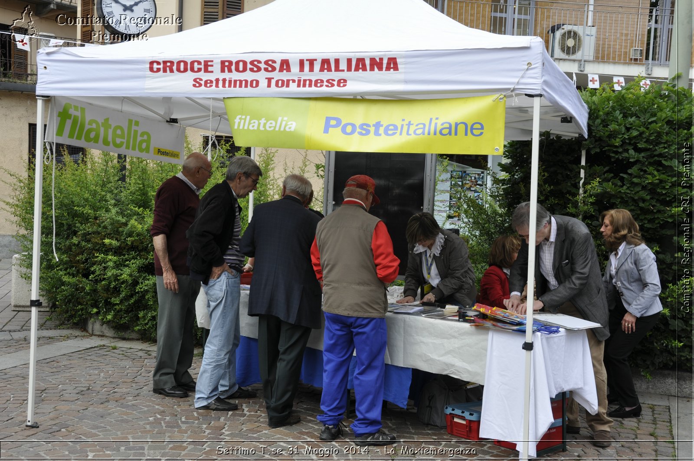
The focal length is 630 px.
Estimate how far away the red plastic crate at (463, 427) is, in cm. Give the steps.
Endpoints: (446, 422), (479, 431)
Actual span ~ 23.6 cm
Span in the image = sqrt((479 - 446)**2 + (431 - 422)**2) = 34 px
Depth = focal length * actual span / span in the image = 630 * 23.6 / 34 = 437.3 cm
